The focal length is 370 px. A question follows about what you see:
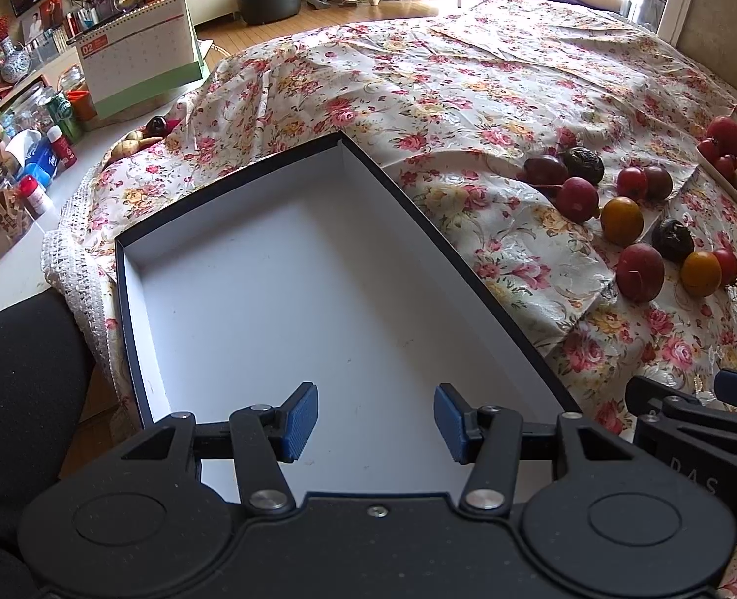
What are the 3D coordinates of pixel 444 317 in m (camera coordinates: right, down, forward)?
(0.050, 0.012, 0.240)

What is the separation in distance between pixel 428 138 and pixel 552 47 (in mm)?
431

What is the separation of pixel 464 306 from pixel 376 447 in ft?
0.34

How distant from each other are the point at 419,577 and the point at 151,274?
0.31m

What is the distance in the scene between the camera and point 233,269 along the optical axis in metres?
0.27

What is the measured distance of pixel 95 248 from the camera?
326 millimetres

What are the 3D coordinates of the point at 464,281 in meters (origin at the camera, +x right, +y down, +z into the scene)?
(0.059, -0.011, 0.222)

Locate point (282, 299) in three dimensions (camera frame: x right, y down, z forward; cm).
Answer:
(-6.1, 0.0, 25.6)

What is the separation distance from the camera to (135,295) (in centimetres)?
25.1

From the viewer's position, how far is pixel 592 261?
0.736 ft

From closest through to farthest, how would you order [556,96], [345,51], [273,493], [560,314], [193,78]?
[273,493] → [560,314] → [556,96] → [345,51] → [193,78]

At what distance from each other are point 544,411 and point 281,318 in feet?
0.59

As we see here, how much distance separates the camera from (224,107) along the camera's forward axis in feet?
1.47

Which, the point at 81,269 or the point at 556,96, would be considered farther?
the point at 556,96

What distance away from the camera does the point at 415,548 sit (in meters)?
0.05

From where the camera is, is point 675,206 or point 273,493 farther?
point 675,206

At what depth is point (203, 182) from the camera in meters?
0.41

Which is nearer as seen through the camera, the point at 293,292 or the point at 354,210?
the point at 293,292

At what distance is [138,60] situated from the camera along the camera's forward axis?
0.51 meters

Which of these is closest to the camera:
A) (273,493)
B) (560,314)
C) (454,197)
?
(273,493)

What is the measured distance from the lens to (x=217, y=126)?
0.45 meters

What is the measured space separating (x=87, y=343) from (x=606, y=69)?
2.385 ft

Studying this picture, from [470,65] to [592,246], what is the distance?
31.9cm
